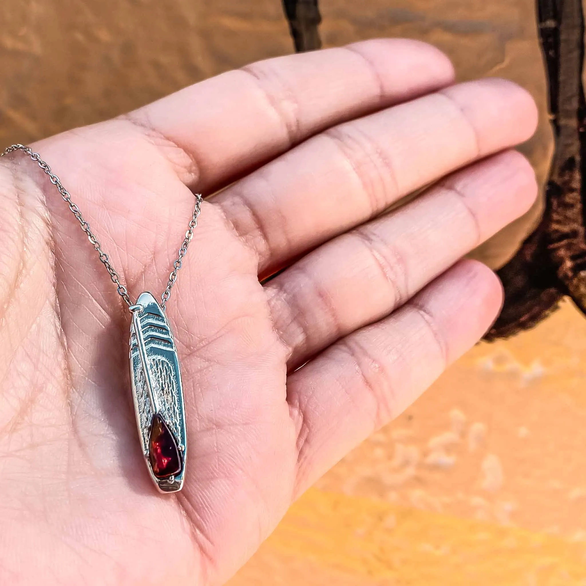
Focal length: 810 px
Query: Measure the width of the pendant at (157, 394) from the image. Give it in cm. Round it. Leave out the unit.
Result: 1
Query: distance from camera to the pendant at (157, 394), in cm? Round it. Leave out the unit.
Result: 18
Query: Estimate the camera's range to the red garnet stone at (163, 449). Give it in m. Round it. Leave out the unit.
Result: 0.18
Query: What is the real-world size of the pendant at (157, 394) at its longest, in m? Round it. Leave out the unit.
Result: 0.05
